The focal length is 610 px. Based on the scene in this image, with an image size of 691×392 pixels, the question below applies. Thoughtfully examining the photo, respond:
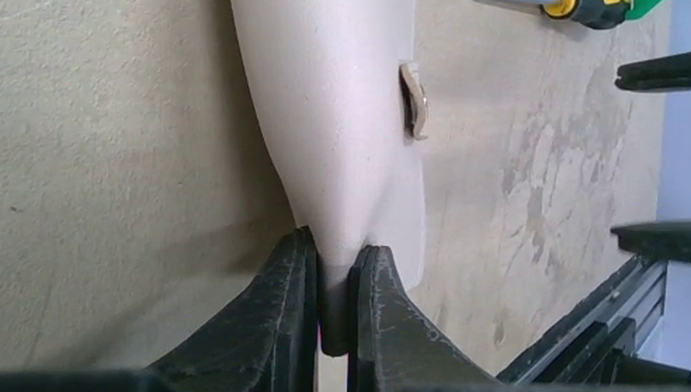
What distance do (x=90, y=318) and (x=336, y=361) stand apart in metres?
0.05

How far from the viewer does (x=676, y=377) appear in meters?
0.45

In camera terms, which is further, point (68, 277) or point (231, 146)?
point (231, 146)

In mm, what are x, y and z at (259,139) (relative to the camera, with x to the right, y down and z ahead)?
(-23, -15, 164)

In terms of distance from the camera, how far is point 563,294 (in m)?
0.41

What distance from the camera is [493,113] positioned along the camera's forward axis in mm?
286

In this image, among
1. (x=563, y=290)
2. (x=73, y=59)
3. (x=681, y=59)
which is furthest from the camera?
(x=563, y=290)

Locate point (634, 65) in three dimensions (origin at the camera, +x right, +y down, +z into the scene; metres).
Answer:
(0.074, -0.034, 0.150)

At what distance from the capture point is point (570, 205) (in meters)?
0.40

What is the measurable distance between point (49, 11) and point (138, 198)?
1.70 inches

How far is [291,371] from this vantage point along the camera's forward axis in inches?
2.90

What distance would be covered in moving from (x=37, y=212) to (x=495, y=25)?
219 mm

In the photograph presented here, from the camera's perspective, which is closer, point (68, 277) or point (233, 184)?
point (68, 277)

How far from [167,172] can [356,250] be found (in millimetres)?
48

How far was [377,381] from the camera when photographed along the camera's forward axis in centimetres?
7.0

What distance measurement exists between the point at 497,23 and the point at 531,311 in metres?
0.17

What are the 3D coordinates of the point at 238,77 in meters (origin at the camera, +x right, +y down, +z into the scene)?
(-0.028, -0.031, 0.156)

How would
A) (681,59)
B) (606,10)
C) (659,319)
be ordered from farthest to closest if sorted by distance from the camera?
1. (659,319)
2. (606,10)
3. (681,59)

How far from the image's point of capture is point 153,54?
13.5 centimetres

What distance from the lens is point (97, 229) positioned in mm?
131

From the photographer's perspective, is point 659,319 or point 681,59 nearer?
point 681,59

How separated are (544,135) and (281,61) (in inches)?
9.99

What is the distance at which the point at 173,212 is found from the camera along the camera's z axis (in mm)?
145
